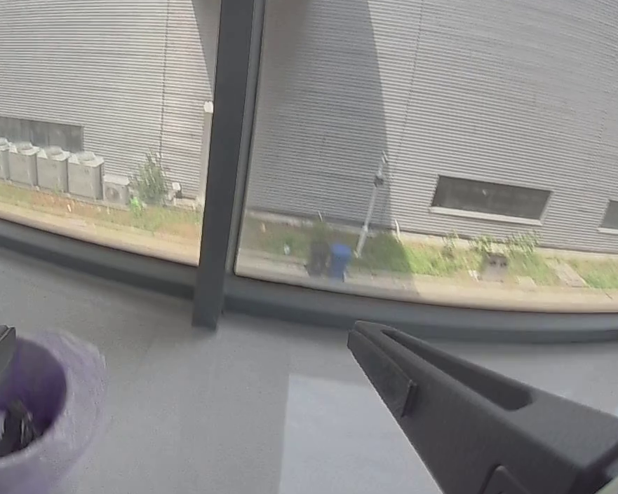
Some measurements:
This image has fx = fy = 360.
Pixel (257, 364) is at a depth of 79.5 centimetres.
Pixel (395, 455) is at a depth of 69.5 centimetres.
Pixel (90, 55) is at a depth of 64.0 centimetres.
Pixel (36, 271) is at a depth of 81.4 centimetres.
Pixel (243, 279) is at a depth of 90.6 centimetres.
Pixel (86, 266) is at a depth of 85.2 centimetres.
